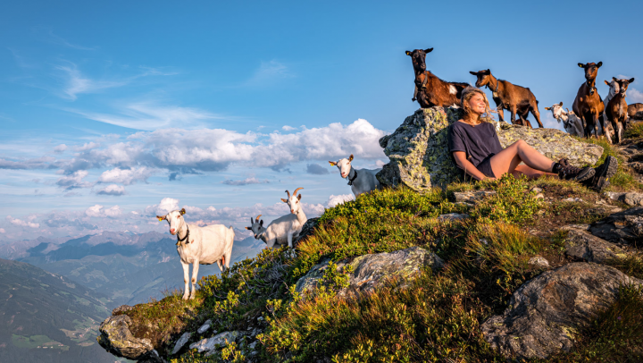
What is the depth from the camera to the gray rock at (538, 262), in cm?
457.8
